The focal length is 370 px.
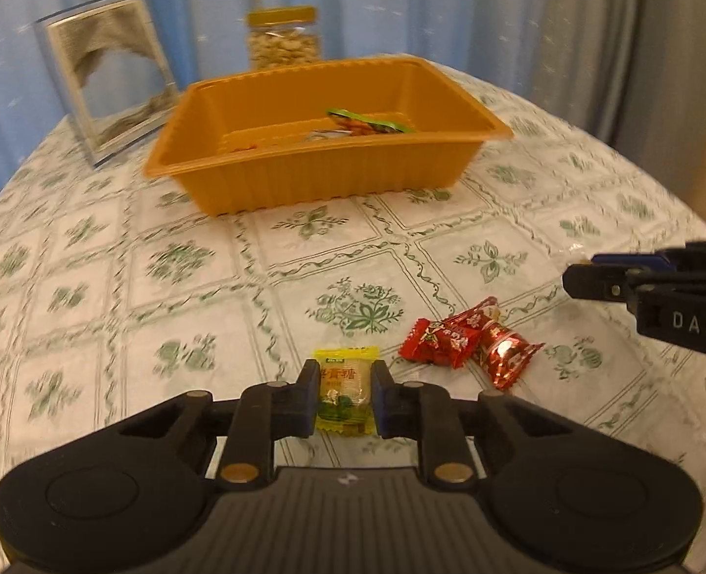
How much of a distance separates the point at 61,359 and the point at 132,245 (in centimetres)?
11.2

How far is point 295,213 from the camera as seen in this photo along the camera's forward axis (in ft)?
0.904

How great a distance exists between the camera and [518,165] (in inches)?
12.89

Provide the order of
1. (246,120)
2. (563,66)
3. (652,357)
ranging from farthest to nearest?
(563,66)
(246,120)
(652,357)

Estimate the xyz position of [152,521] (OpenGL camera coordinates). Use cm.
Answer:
(-3.2, -3.8, -4.3)

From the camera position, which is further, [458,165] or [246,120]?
[246,120]

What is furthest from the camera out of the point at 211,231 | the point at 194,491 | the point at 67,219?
the point at 67,219

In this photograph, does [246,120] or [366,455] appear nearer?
[366,455]

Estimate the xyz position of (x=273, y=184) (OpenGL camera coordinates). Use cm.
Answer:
(-5.8, 7.5, -25.5)

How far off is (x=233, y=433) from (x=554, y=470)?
2.64 inches

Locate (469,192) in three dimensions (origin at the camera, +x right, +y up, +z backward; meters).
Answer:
(0.099, 0.080, -0.293)

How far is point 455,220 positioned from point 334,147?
0.105m

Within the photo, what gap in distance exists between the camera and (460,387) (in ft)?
0.570

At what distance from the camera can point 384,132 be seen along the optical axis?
31.5 cm

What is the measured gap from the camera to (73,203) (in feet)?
1.002

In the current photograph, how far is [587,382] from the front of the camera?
0.550 feet

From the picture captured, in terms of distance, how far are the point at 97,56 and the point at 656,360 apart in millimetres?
620

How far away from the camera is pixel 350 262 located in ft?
0.777

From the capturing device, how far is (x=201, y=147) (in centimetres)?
31.0

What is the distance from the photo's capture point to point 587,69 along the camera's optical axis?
0.894 m

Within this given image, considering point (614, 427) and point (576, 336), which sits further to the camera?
point (576, 336)

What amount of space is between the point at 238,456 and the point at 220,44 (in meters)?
0.740

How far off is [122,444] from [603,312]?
25.5 centimetres
